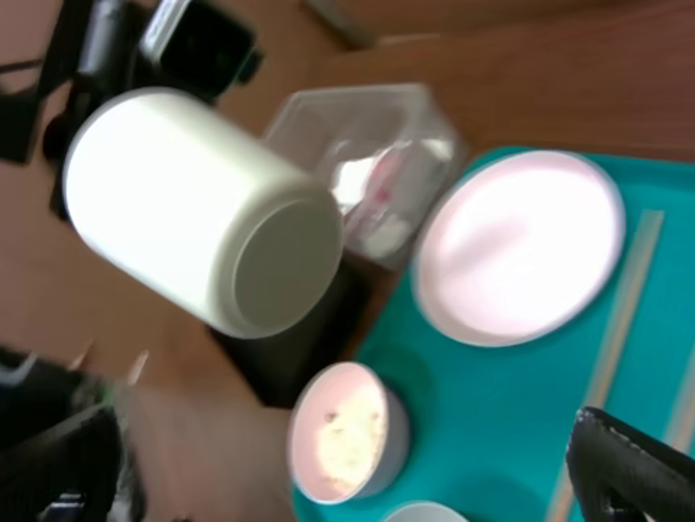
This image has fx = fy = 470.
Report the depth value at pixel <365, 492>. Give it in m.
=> About 0.379 m
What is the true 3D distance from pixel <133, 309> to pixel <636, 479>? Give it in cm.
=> About 96.8 cm
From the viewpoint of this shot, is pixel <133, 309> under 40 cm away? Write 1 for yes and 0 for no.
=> 0
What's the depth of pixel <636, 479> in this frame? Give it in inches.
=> About 2.9 in
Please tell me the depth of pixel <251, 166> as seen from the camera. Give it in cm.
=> About 14.1 cm
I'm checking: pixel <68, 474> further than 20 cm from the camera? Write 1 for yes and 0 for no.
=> 0
